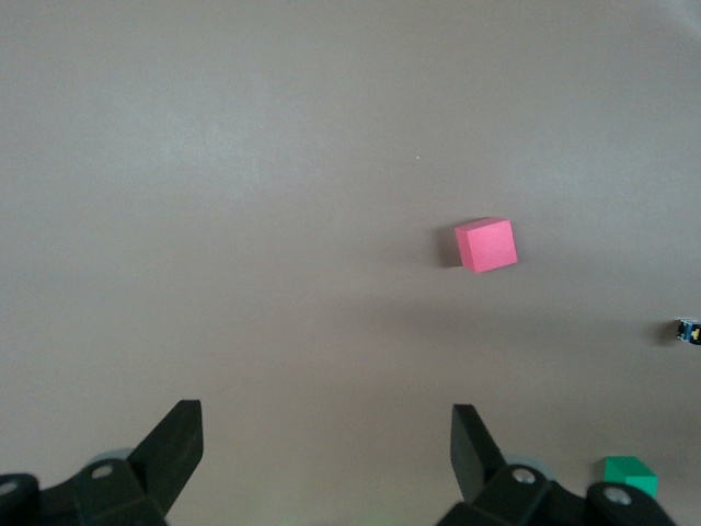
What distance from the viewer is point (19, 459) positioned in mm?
664

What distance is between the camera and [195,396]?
25.70 inches

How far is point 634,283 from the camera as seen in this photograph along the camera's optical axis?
2.103ft

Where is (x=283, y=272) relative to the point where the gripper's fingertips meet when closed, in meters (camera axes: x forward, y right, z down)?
(0.458, -0.093, -0.056)

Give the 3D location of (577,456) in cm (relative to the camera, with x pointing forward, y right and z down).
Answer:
(68.9, 36.6, 30.9)

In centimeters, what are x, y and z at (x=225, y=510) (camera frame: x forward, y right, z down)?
(69.1, -21.1, 39.7)

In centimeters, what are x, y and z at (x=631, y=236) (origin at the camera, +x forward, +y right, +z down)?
(62.8, 41.4, -4.7)

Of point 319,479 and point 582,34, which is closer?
point 582,34

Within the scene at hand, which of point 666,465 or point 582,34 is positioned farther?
point 666,465

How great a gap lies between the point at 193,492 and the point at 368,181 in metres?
0.569

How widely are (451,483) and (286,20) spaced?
740 mm

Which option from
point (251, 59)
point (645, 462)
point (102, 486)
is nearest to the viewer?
point (102, 486)

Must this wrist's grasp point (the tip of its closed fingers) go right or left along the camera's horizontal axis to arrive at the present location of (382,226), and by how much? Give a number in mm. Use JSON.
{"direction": "right", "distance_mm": 52}

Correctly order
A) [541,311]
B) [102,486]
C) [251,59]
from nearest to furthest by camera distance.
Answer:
1. [102,486]
2. [251,59]
3. [541,311]

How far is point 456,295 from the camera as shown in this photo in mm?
636

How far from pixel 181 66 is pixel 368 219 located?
1.076 feet

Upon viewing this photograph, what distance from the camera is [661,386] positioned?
67.1cm

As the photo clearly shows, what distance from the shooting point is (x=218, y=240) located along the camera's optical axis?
2.006 ft

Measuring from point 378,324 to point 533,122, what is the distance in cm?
36.6

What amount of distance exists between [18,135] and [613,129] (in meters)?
0.833

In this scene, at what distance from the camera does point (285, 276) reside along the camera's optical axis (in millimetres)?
624

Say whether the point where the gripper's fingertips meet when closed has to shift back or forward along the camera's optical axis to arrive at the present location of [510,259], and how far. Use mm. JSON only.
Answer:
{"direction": "forward", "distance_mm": 404}

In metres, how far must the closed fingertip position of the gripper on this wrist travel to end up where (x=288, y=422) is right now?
0.540

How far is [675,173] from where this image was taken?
2.014 feet

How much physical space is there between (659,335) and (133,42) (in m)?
0.878

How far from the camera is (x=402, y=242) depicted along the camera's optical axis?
24.41 inches

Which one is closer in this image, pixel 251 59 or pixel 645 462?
pixel 251 59
